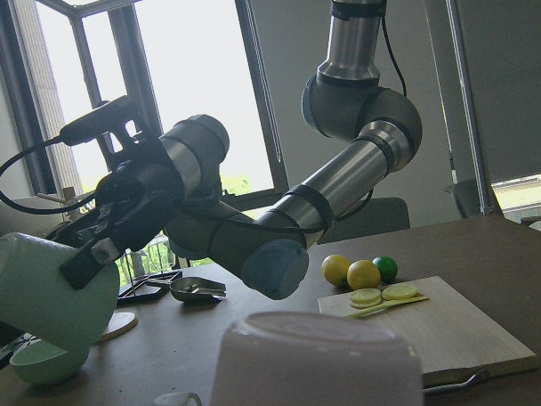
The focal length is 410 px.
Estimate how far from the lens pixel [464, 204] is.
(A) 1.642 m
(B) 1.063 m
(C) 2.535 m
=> A
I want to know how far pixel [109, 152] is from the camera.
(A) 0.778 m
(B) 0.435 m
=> B
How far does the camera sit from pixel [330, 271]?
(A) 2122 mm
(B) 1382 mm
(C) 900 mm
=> C
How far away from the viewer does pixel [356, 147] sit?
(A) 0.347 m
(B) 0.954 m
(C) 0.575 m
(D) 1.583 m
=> C
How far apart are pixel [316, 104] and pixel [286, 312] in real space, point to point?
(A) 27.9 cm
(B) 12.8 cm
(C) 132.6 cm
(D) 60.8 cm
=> D
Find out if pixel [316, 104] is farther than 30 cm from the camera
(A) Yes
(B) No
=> A
